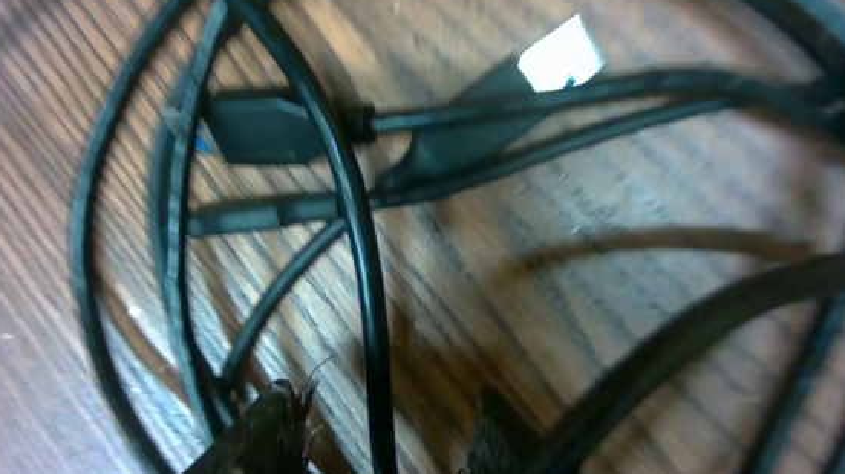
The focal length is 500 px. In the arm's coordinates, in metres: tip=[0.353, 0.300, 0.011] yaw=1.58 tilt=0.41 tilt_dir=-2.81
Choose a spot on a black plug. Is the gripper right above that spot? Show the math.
Black plug: at (262, 127)
Where the gripper would land: (405, 378)
Gap right in the image ≈ -0.028 m
Gap up in the image ≈ 0.054 m
Image right, in the arm's axes = (cos(yaw), sin(yaw)) = (cos(1.58), sin(1.58)) = (-0.009, 1.000)
Image up, in the arm's axes = (-sin(yaw), cos(yaw)) = (-1.000, -0.009)
Move = gap right × image right + gap up × image up = -0.028 × (-0.009, 1.000) + 0.054 × (-1.000, -0.009) = (-0.054, -0.028) m
Target = tip + move = (0.353, 0.300) + (-0.054, -0.028) = (0.299, 0.272) m
Length of the move = √((-0.054)² + (-0.028)²) = 0.061 m
Lined up (within 0.02 m)? 0.061 ≥ 0.02, so no
